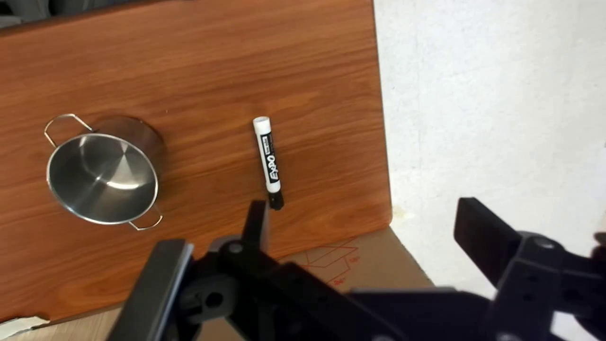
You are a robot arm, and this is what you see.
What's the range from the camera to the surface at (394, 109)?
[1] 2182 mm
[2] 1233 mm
[2] 1233 mm

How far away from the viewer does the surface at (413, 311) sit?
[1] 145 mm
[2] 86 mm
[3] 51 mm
[2] 86 mm

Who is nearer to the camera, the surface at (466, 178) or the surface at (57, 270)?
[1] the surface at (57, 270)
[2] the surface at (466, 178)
[1] the surface at (57, 270)

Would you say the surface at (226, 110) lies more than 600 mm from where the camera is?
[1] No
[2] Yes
[1] No

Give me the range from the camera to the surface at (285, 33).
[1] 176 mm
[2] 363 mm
[2] 363 mm

